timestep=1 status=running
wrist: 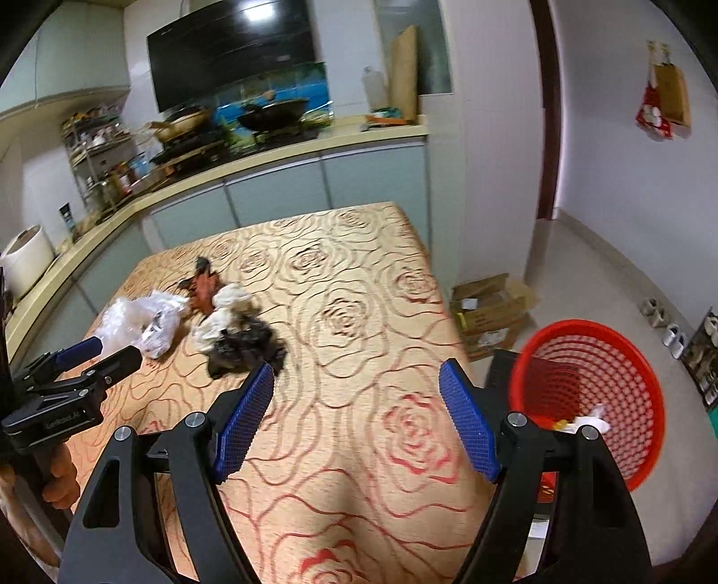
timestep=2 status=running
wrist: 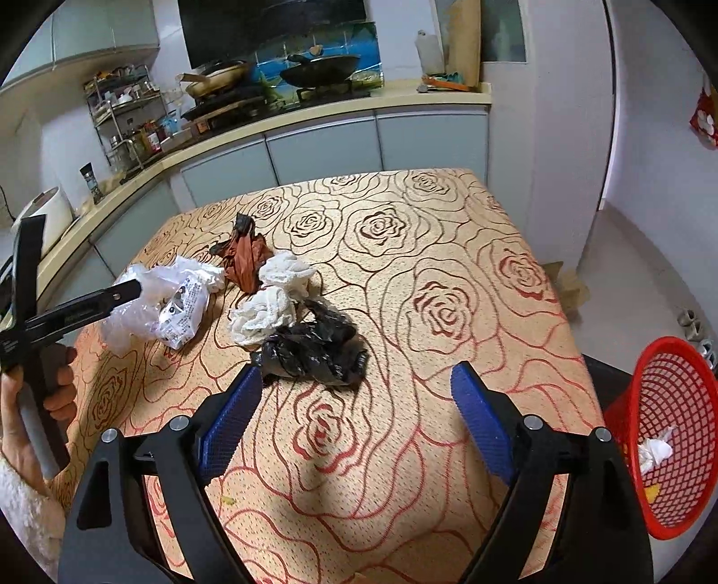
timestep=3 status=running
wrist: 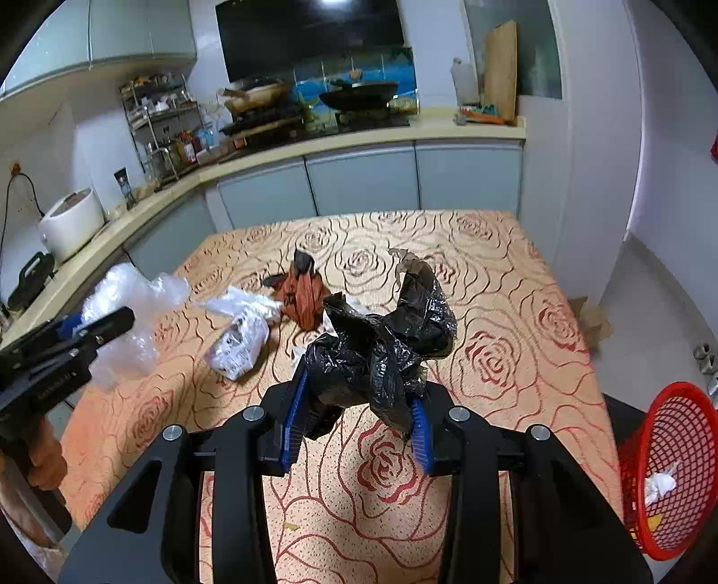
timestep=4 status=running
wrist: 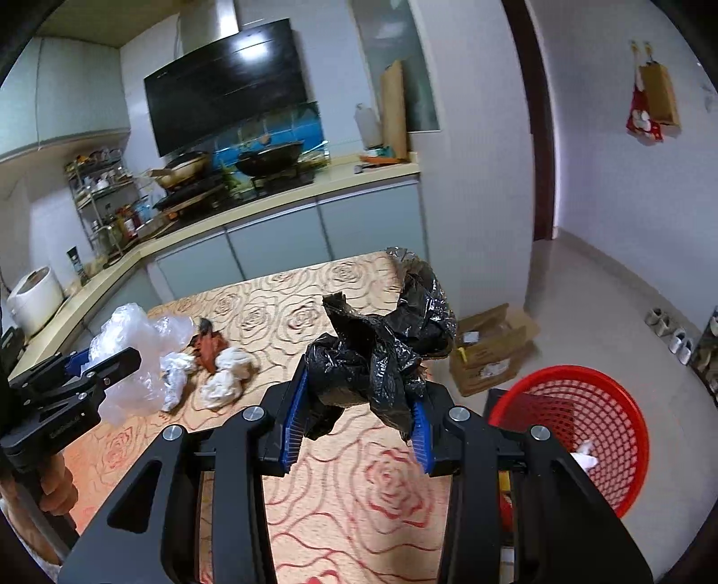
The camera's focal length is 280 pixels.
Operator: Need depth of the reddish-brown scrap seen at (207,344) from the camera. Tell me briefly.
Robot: 35.6 centimeters or so.
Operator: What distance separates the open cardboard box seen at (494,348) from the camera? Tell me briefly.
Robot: It's about 86.1 centimeters away.
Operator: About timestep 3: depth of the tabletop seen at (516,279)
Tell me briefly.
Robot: Depth: 29.6 centimeters.
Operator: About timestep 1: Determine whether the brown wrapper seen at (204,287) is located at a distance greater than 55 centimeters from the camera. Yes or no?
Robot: No
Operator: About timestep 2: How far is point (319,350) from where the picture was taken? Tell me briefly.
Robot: It's roughly 17.0 centimeters from the lens.
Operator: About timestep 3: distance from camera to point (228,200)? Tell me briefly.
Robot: 92.7 centimeters.
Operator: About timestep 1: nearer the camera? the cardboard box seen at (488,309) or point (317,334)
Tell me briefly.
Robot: Point (317,334) is nearer the lens.
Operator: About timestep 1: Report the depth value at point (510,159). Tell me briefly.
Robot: Around 66.4 centimeters.
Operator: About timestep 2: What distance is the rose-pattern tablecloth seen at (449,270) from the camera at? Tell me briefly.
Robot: It's about 24.8 centimeters away.
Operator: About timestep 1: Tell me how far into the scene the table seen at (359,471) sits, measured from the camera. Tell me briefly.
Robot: 17.1 centimeters.
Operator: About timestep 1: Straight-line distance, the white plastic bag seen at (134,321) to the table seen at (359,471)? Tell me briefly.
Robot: Best guess: 31.6 centimeters.
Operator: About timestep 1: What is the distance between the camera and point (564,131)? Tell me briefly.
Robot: It's 132.9 centimeters away.
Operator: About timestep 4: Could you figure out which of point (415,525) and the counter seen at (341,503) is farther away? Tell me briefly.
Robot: My answer is the counter seen at (341,503).
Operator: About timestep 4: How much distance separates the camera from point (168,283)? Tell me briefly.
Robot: Somewhere near 98.2 centimeters.
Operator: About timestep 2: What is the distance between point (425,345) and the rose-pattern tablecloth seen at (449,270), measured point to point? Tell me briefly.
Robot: Around 8.7 centimeters, point to point.
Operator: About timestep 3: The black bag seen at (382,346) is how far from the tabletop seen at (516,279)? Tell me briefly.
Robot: Straight line: 27.7 centimeters.
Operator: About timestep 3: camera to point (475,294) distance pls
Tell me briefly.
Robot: Maybe 28.9 centimeters.
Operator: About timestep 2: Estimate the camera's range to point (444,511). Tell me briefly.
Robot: It's about 11.2 centimeters away.
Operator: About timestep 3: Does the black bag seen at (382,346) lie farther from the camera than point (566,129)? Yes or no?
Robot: No
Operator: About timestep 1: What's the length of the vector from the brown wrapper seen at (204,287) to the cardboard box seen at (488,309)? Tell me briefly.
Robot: It comes to 83.6 centimeters.
